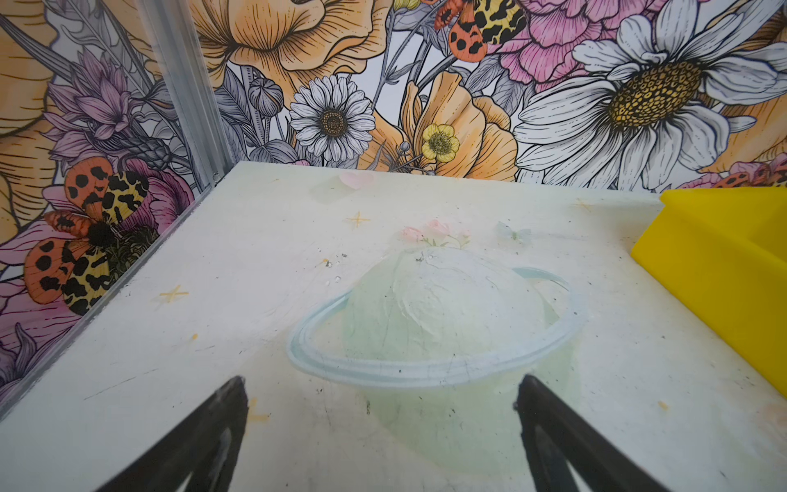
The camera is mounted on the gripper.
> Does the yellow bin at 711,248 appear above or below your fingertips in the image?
above
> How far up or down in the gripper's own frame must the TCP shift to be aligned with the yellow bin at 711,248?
down: 32 mm
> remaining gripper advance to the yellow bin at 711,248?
153 mm
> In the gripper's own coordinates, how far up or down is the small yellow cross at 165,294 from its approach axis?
down: 68 mm
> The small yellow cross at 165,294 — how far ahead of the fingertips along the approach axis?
145 mm
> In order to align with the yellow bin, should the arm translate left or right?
right
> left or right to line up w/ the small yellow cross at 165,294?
left
